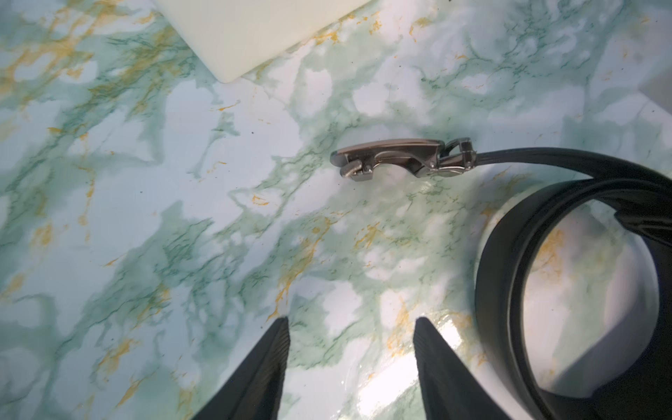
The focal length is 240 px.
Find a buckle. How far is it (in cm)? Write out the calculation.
Position in the image: (423, 156)
Opposite edges: (331, 162), (475, 155)
Size in pixels = √((475 - 331)² + (162 - 155)²) = 144 px
Real size ≈ 9.6 cm
Depth = focal length × real size / size in pixels = 240 × 9.6 / 144 = 16.0 cm
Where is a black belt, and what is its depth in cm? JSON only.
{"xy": [526, 225], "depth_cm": 13.9}
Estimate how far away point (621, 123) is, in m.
0.188
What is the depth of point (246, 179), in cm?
17.1
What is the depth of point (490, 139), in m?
0.182
